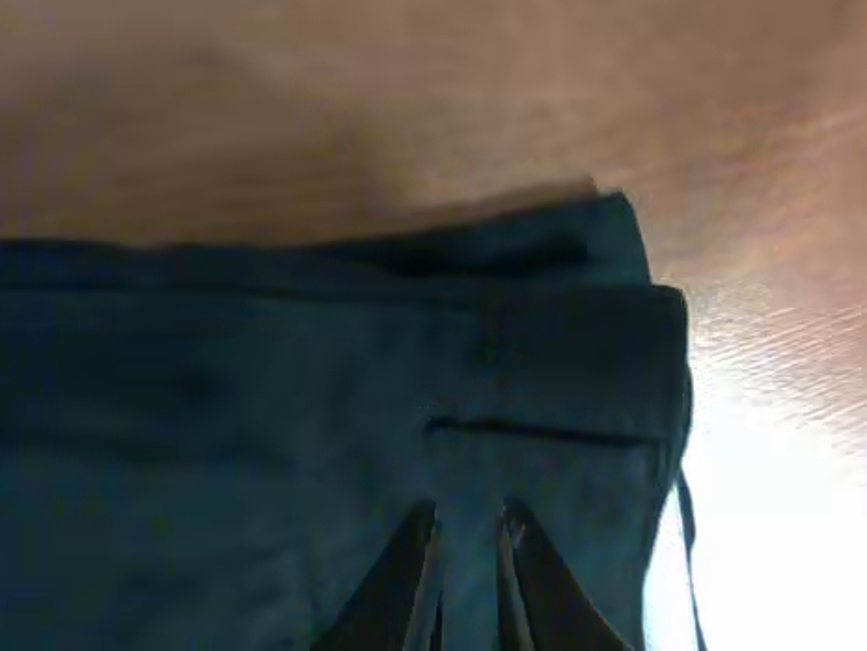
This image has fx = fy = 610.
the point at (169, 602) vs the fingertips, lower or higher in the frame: lower
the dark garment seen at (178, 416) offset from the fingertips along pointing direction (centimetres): 6.9
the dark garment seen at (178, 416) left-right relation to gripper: left
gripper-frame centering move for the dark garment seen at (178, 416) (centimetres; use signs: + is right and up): -8.3, -2.7
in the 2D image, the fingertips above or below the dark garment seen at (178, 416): below
